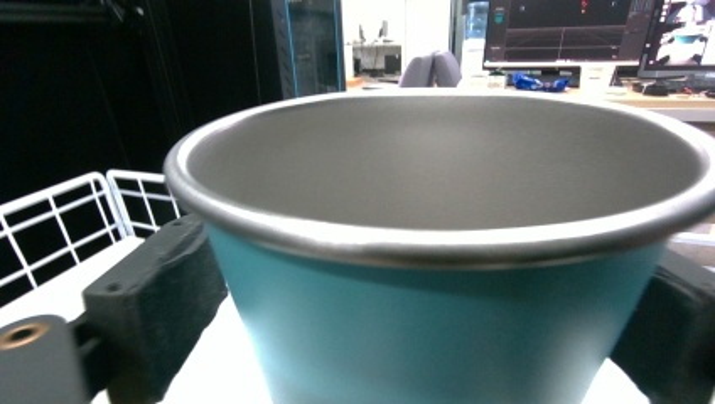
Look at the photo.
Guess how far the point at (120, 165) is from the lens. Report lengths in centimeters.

approximately 119.1cm

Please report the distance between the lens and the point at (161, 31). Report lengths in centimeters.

approximately 115.8cm

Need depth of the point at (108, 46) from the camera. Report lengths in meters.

approximately 1.095m

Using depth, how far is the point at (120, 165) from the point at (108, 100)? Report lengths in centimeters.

approximately 20.8cm

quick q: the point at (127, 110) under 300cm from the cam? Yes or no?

yes

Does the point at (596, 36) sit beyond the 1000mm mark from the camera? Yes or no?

yes

